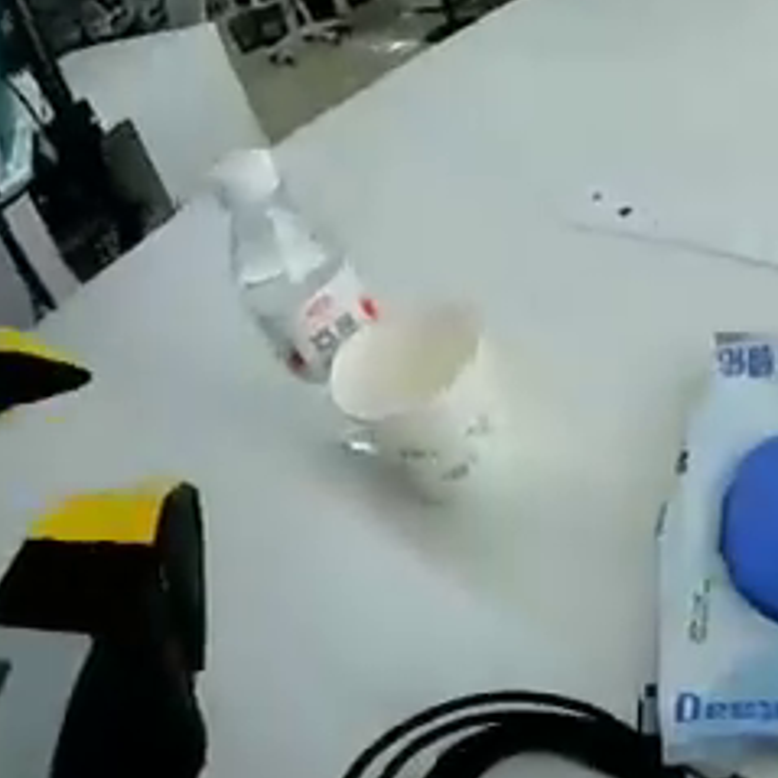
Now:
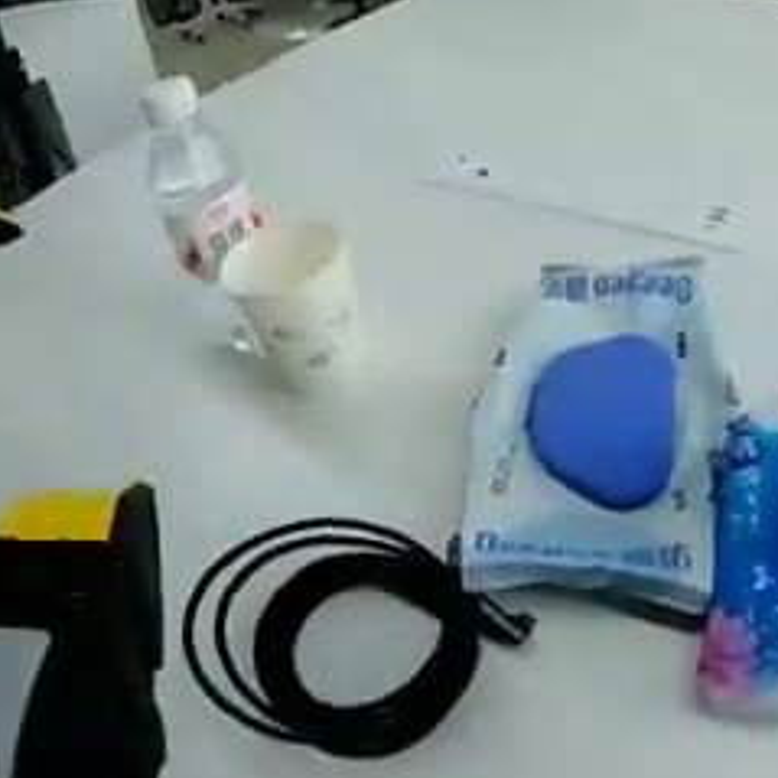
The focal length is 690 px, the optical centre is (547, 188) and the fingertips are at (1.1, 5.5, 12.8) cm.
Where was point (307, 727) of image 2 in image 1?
out of view
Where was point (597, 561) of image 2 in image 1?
out of view
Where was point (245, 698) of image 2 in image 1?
out of view
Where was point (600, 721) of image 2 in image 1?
out of view
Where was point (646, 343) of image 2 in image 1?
out of view
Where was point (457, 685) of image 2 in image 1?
out of view
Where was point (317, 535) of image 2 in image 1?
[484, 712]
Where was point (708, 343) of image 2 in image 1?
out of view
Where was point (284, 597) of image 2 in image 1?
[442, 769]
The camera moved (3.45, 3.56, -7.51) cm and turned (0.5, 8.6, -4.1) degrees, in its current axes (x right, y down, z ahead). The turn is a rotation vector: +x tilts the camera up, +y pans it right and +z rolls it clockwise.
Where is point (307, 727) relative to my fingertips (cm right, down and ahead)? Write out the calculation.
Same point in image 1: out of view, so can't triangulate
Depth by eye ≈ 20.3 cm
Right of the camera ≈ -9.8 cm
Down from the camera ≈ 21.9 cm
From the fingertips = (right, down, depth) − fingertips = (-9.8, 21.9, 20.3) − (1.1, 5.5, 12.8) = (-10.9, 16.4, 7.5) cm
If I closed now, would that point be between the fingertips? no
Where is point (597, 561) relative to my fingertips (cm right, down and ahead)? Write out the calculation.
Same point in image 1: out of view, so can't triangulate
Depth by eye ≈ 25.7 cm
Right of the camera ≈ 2.1 cm
Down from the camera ≈ 15.6 cm
From the fingertips = (right, down, depth) − fingertips = (2.1, 15.6, 25.7) − (1.1, 5.5, 12.8) = (1.0, 10.1, 12.9) cm
If I closed now, would that point be between the fingertips? no
